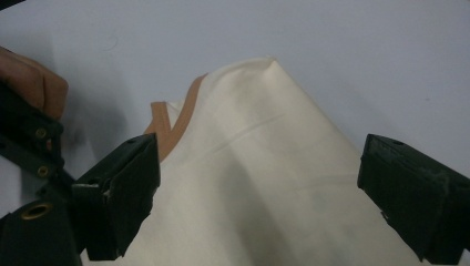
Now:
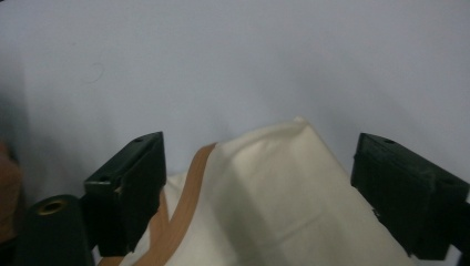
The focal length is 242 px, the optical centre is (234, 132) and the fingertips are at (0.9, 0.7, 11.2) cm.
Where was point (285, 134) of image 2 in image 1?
[257, 66]
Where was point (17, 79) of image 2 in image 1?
[47, 51]
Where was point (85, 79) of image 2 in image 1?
[103, 48]
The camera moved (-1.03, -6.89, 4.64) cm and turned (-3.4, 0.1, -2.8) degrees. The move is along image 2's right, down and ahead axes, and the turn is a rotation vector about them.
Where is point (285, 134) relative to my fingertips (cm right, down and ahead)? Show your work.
Same point in image 1: (257, 66)
Lens distortion: small
Corrected for the turn = (257, 66) rotated by (3.4, -0.1, 2.8) degrees = (261, 52)
Parallax in y = 52 - 134 = -82 px
Pixels from centre = 52 - 132 = -80 px
Depth = (focal length * move down - pixels from centre * move ahead) / parallax = (242 * (-6.89) - (-80) * 4.64) / (-82) = (-1667.38 - (-371.2)) / (-82) = -1296.18 / (-82) = 15.8 cm
Right of the camera = (x - centre x) * depth / focal length = (285 - 234) * 15.8 / 242 = 3.3 cm
Down from the camera = (y - centre y) * depth / focal length = (134 - 132) * 15.8 / 242 = 0.1 cm
Offset = (right, down, depth) - fingertips = (3.3, 0.1, 15.8) - (0.9, 0.7, 11.2) = (2.4, -0.6, 4.6) cm
Would the fingertips close on that exact spot? no
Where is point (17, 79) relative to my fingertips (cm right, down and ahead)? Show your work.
Same point in image 1: (47, 51)
Lens distortion: small
Corrected for the turn = (47, 51) rotated by (3.4, -0.1, 2.8) degrees = (47, 25)
Parallax in y = 25 - 79 = -54 px
Pixels from centre = 25 - 132 = -107 px
Depth = (focal length * move down - pixels from centre * move ahead) / parallax = (242 * (-6.89) - (-107) * 4.64) / (-54) = (-1667.38 - (-496.48)) / (-54) = -1170.9 / (-54) = 21.7 cm
Right of the camera ≈ -19.7 cm
Down from the camera ≈ -4.8 cm
Offset = (right, down, depth) - fingertips = (-19.7, -4.8, 21.7) - (0.9, 0.7, 11.2) = (-20.6, -5.5, 10.5) cm
Would the fingertips close on that exact spot? no
